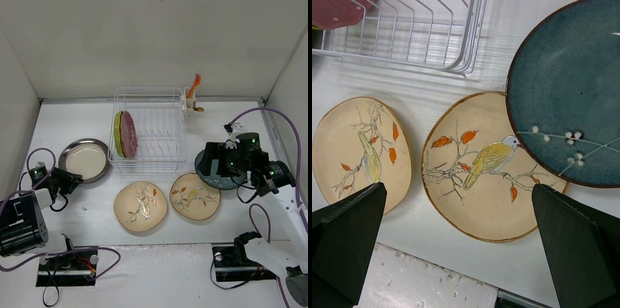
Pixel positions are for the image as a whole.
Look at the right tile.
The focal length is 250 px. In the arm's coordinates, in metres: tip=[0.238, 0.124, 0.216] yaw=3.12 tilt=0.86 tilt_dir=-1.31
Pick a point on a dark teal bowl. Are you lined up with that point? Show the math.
Dark teal bowl: at (588, 96)
Where the gripper would land if it went straight down: (506, 162)
Error right in the picture ≈ 0.097 m
Error up in the picture ≈ 0.081 m
Picture right, in the arm's axes = (cos(yaw), sin(yaw)) = (cos(3.12), sin(3.12)) = (-1.000, 0.022)
Picture up, in the arm's axes = (-sin(yaw), cos(yaw)) = (-0.022, -1.000)
Move = error right × picture right + error up × picture up = 0.097 × (-1.000, 0.022) + 0.081 × (-0.022, -1.000) = (-0.099, -0.079) m
Target = tip + move = (0.238, 0.124) + (-0.099, -0.079) = (0.139, 0.045) m
Length of the move = √((-0.099)² + (-0.079)²) = 0.127 m
Lined up (within 0.02 m)? 0.127 ≥ 0.02, so no
